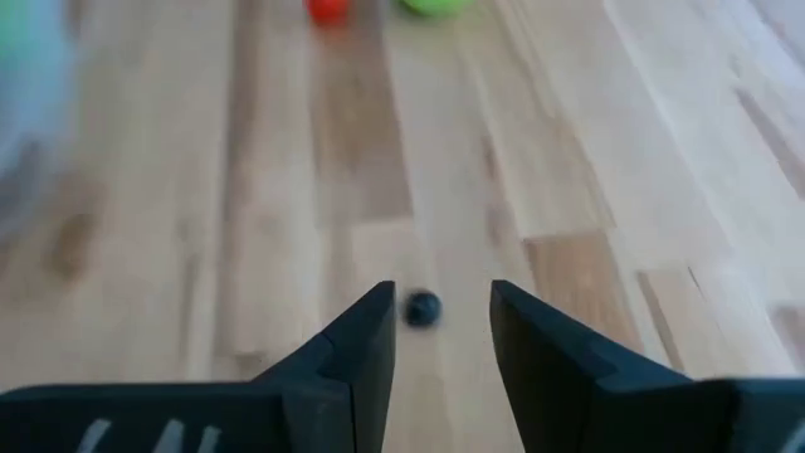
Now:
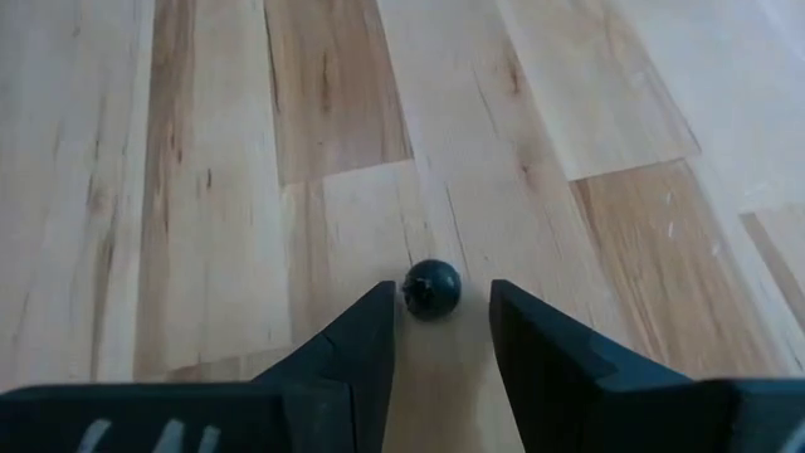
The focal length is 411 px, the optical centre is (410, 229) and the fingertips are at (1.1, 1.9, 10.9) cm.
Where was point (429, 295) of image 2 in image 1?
[420, 313]
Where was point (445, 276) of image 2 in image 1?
[432, 303]
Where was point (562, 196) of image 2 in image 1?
[516, 251]
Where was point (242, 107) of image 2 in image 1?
[290, 166]
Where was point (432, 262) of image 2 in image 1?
[423, 294]
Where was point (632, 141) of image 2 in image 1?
[567, 214]
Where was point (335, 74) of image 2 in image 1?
[360, 146]
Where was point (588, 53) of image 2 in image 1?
[542, 145]
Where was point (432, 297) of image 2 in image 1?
[422, 315]
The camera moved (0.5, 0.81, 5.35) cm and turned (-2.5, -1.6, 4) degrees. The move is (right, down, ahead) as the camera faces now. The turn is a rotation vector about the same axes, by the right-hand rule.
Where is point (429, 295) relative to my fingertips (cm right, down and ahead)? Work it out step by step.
In image 1: (420, 313)
Lens distortion: small
With the camera's turn undone = (420, 313) rotated by (2.5, 1.6, -4) degrees = (437, 293)
Parallax in x = 437 − 429 = 8 px, too small to triangulate
Depth ≈ 10.6 cm
Right of the camera = (x − centre x) × depth ÷ focal length = (429 − 410) × 10.6 ÷ 411 = 0.5 cm
Down from the camera = (y − centre y) × depth ÷ focal length = (295 − 229) × 10.6 ÷ 411 = 1.7 cm
From the fingertips = (right, down, depth) − fingertips = (0.5, 1.7, 10.6) − (1.1, 1.9, 10.9) = (-0.6, -0.2, -0.3) cm
Would the fingertips close on that exact spot? yes
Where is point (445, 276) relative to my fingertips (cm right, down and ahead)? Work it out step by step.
In image 1: (432, 303)
Lens distortion: small
With the camera's turn undone = (432, 303) rotated by (2.5, 1.6, -4) degrees = (448, 283)
Parallax in y = 283 − 276 = 7 px, too small to triangulate
Depth ≈ 10.7 cm
Right of the camera = (x − centre x) × depth ÷ focal length = (445 − 410) × 10.7 ÷ 411 = 0.9 cm
Down from the camera = (y − centre y) × depth ÷ focal length = (276 − 229) × 10.7 ÷ 411 = 1.2 cm
From the fingertips = (right, down, depth) − fingertips = (0.9, 1.2, 10.7) − (1.1, 1.9, 10.9) = (-0.2, -0.7, -0.2) cm
Would the fingertips close on that exact spot? yes
